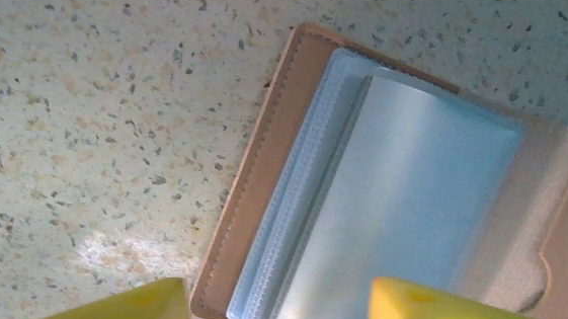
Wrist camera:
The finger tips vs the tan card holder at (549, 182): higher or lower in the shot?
lower

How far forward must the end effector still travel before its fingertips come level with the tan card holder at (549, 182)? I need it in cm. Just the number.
5.1

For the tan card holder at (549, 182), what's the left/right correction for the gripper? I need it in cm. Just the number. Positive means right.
9.6

